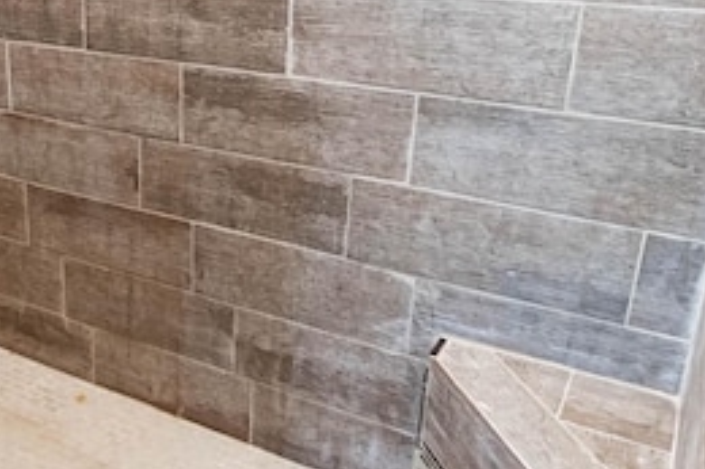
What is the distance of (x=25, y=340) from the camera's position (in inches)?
93.9

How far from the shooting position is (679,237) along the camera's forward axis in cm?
165

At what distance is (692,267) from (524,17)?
536 millimetres

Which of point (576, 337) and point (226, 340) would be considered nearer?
point (576, 337)

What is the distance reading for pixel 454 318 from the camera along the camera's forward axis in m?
1.87

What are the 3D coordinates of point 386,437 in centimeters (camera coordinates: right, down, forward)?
(6, 47, 202)

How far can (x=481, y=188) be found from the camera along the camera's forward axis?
1751 mm

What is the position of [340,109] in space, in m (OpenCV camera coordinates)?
(-0.04, -0.27, 1.80)

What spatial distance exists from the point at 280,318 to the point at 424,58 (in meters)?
0.71

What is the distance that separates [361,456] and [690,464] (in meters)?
0.91

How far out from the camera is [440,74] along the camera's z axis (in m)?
1.70

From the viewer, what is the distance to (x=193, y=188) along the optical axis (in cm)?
199

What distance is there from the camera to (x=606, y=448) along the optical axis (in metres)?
1.58

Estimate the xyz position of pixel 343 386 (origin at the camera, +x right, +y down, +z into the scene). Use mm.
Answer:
(-37, 356, 2020)

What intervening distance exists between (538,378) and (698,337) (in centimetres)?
29

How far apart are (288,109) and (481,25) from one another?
439 mm

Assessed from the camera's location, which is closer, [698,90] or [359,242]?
[698,90]

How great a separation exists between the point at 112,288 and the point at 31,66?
2.11 ft

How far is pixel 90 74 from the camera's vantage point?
1988mm

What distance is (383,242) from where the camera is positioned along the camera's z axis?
1866mm
